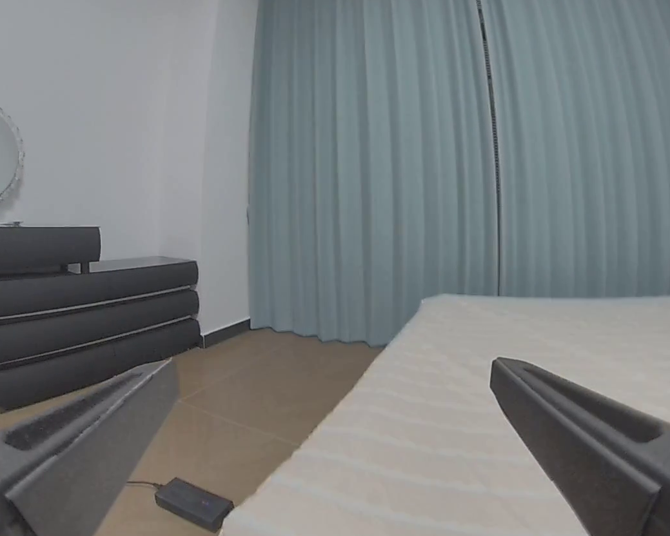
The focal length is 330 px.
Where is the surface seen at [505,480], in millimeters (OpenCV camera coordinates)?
(228, 298, 399)

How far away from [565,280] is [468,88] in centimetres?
118.9

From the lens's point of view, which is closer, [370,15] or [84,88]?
[84,88]

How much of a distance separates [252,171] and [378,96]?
101.4cm

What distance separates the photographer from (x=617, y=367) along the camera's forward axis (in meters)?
0.643

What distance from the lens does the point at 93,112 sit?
4.843 feet

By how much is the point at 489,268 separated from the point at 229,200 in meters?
1.640

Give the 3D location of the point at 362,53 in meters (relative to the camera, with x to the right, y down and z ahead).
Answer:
(0.181, -1.346, 1.842)

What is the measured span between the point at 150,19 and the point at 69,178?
3.965 feet

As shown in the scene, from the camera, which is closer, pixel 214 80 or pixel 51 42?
pixel 51 42

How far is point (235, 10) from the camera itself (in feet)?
6.129

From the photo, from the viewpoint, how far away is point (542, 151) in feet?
5.077

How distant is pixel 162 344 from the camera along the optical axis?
172.1 centimetres

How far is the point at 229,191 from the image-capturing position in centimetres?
210.4

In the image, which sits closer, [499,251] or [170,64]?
[499,251]

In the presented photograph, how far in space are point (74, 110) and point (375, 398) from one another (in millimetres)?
1957

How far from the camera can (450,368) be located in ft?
2.593

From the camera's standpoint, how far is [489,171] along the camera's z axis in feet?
5.486

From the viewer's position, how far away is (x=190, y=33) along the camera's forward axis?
1808 mm

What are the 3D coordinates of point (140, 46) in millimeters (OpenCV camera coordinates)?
(-1258, -1358, 1640)

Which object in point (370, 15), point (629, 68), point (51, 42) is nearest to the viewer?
point (51, 42)

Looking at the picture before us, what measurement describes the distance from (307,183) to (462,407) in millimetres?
1744

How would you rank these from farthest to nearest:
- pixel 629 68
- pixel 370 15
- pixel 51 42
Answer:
1. pixel 370 15
2. pixel 629 68
3. pixel 51 42
